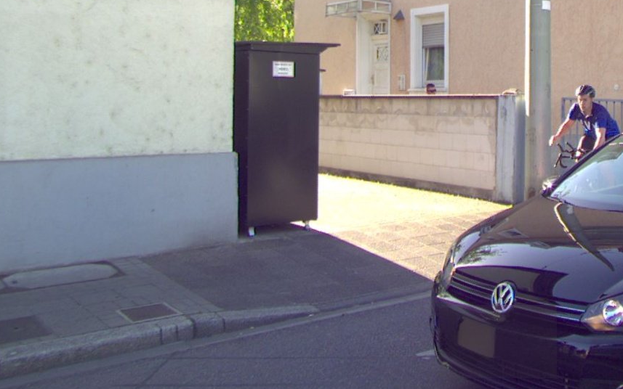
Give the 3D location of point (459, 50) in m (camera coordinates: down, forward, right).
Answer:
(-2.98, 15.21, 3.18)

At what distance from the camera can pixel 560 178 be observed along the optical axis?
4506mm

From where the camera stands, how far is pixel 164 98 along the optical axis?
700 cm

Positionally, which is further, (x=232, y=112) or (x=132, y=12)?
(x=232, y=112)

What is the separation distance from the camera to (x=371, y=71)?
18374mm

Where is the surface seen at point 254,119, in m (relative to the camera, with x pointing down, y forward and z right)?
(-0.75, 7.54, -0.58)

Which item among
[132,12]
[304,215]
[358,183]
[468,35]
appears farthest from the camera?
[468,35]

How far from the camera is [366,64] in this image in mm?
18345

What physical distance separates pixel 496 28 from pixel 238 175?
8.69m

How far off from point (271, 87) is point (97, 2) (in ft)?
6.13

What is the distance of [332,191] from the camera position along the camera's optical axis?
34.9 ft

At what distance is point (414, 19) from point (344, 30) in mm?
2910

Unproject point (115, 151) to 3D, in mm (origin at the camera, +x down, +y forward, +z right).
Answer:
(-386, 6809, -1740)

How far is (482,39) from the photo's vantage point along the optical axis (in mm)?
14563

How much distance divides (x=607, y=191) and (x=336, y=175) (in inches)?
334

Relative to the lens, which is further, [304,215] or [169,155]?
[304,215]

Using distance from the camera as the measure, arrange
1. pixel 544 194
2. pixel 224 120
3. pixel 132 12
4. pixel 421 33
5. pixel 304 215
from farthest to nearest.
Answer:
pixel 421 33
pixel 304 215
pixel 224 120
pixel 132 12
pixel 544 194

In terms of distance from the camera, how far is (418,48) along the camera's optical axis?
647 inches

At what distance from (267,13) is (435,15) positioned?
1319cm

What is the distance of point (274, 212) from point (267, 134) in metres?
0.81

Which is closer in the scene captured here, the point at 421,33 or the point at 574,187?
the point at 574,187

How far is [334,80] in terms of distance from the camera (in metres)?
19.4

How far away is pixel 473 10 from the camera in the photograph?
14712 millimetres
